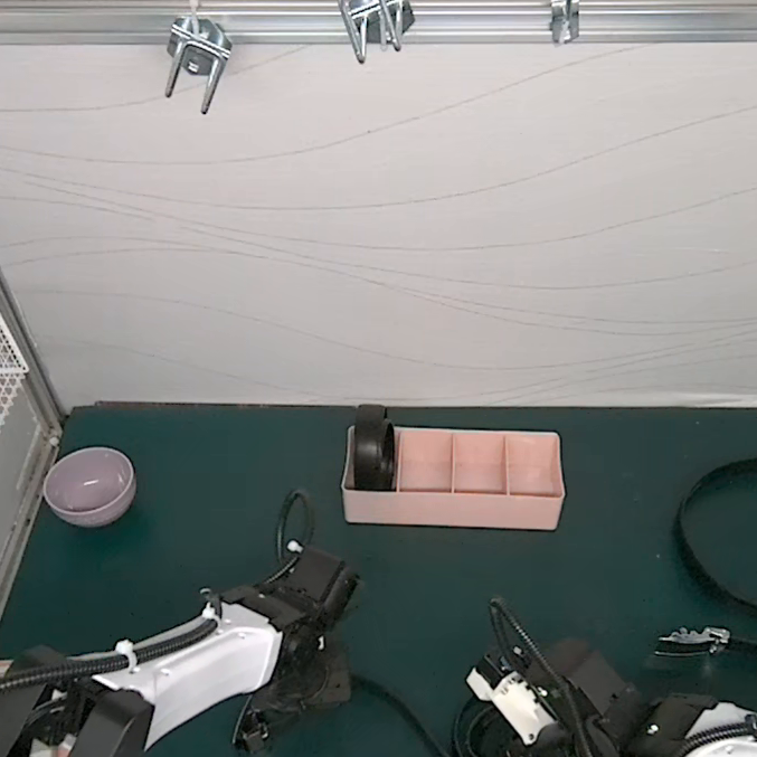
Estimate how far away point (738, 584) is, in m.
1.02
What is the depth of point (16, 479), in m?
1.19
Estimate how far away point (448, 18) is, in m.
0.80
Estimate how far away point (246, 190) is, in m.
0.99
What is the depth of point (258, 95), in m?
0.89
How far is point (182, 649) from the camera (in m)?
0.57
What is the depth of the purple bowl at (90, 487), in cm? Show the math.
Physical size ≈ 12.3 cm
Edge pixels: (45, 487), (134, 487)
Size in pixels = 134 - 45 = 89 px
Focal length ≈ 820 px
Distance = focal length × physical size / size in pixels = 820 × 12.3 / 89 = 113.3 cm
